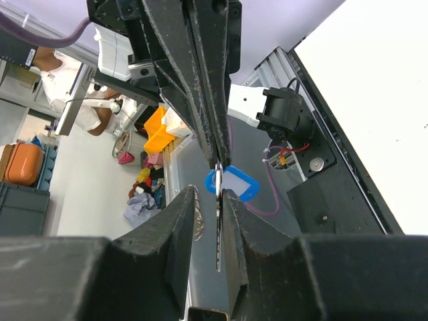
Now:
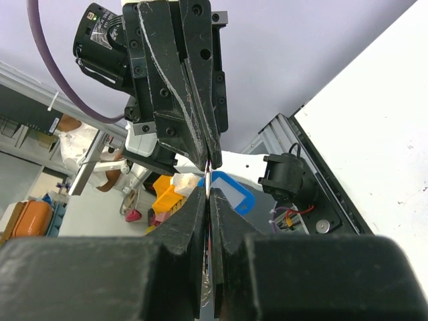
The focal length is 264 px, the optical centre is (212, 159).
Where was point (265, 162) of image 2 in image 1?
[265, 96]
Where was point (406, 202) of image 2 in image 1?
[405, 139]
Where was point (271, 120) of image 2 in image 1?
[269, 54]
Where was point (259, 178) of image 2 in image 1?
[258, 114]
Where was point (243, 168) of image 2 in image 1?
[240, 101]
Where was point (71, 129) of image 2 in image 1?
[52, 68]
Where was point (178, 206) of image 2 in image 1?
[170, 147]
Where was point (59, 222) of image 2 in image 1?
[51, 164]
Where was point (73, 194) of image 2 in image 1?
[61, 133]
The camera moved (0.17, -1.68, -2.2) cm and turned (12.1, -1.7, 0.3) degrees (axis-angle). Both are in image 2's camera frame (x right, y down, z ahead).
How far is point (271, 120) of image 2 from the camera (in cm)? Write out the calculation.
Match in image 1: (269, 54)
Lens distortion: small
Without the rotation = (269, 54) rotated by (-12.1, 1.7, -0.3) degrees = (273, 114)
Disparity in y = 114 − 120 = -6 px, too small to triangulate
Depth ≈ 80.4 cm
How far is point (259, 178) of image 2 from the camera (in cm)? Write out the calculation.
Match in image 1: (258, 114)
Lens distortion: small
Without the rotation = (258, 114) rotated by (-12.1, 1.7, -0.3) degrees = (265, 170)
Disparity in y = 170 − 178 = -8 px, too small to triangulate
Depth ≈ 51.1 cm
